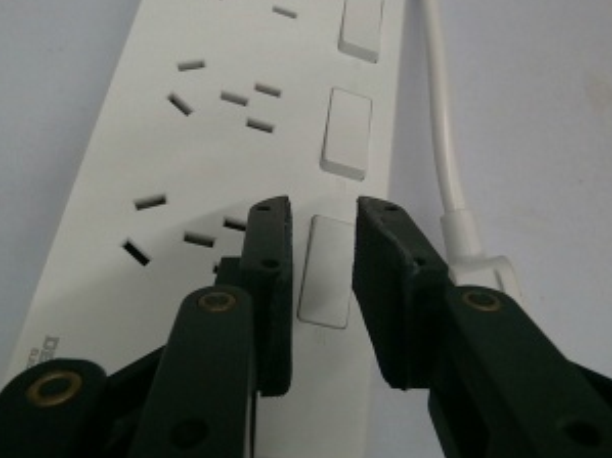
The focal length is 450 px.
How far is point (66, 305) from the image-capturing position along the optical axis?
10.4cm

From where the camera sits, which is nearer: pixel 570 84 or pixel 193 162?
pixel 193 162

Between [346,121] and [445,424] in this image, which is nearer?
[445,424]

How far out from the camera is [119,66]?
0.418ft

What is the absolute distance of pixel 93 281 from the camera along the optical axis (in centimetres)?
10.7

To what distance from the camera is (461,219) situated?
0.15m

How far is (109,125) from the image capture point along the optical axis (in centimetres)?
12.1

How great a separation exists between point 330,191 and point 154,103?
5.7 centimetres

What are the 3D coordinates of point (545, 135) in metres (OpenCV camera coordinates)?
(0.109, -0.042, 0.204)

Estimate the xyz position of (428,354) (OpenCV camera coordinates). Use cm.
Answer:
(2.2, 2.2, 7.9)

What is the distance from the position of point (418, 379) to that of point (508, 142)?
15.0 centimetres

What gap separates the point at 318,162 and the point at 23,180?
9.2cm

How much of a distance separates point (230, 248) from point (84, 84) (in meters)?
0.08

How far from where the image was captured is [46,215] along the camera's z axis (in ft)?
0.44

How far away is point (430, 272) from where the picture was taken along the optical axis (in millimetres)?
76

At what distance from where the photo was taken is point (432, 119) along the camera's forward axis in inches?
6.42

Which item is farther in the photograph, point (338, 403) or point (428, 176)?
point (428, 176)
